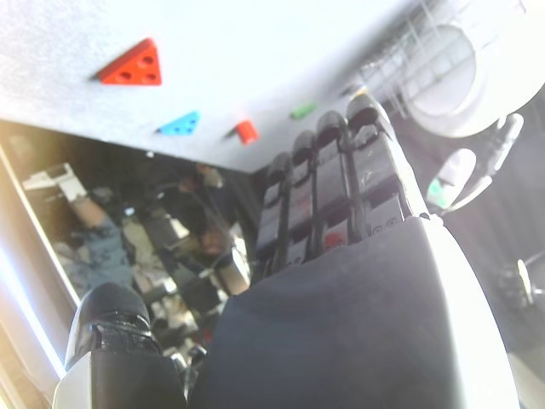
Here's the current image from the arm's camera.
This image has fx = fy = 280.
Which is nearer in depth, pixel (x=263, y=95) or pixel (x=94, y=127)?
pixel (x=94, y=127)
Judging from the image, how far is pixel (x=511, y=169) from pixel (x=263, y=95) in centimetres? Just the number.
85.6
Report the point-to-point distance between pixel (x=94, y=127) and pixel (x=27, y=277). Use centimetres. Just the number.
28.5
